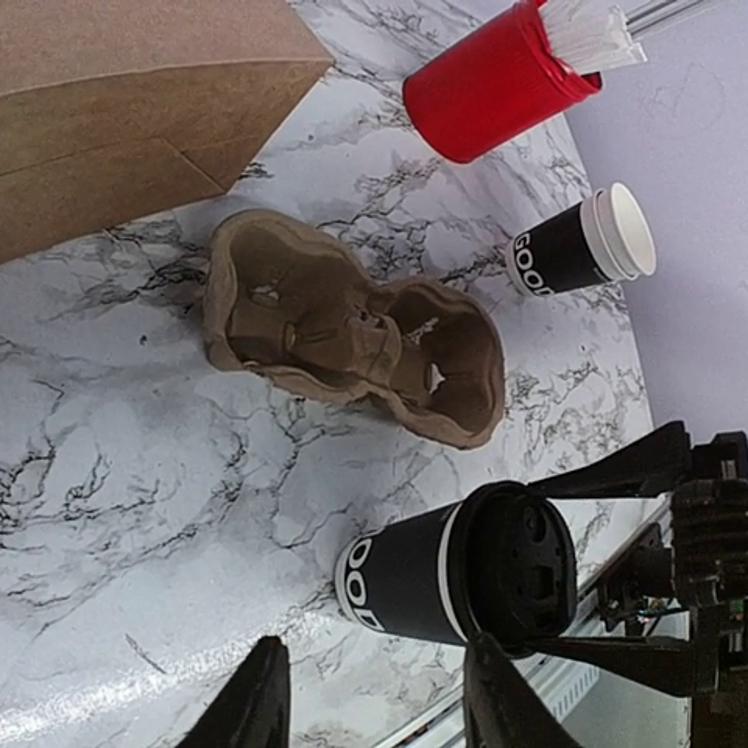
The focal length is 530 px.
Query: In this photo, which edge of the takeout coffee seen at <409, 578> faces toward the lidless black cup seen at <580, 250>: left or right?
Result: right
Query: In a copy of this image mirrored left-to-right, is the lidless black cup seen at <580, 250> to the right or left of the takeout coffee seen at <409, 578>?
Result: left
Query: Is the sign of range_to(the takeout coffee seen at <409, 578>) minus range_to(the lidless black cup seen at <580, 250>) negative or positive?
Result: negative
